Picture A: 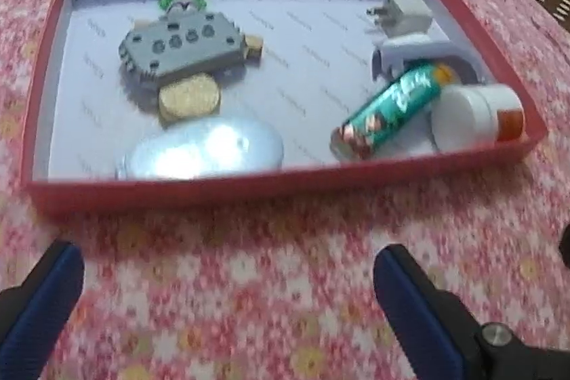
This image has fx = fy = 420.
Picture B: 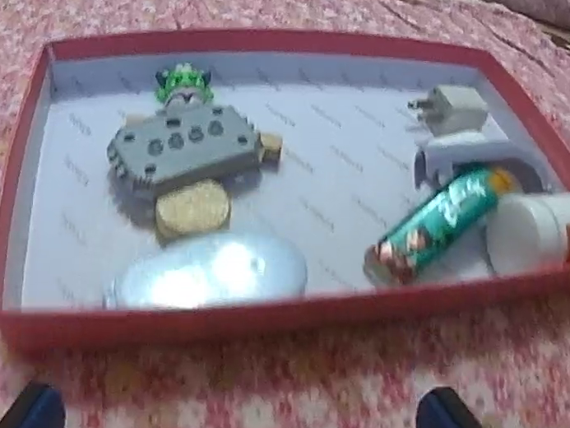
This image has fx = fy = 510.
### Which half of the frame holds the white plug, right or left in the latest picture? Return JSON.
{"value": "right"}

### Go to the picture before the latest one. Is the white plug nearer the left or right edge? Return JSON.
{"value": "right"}

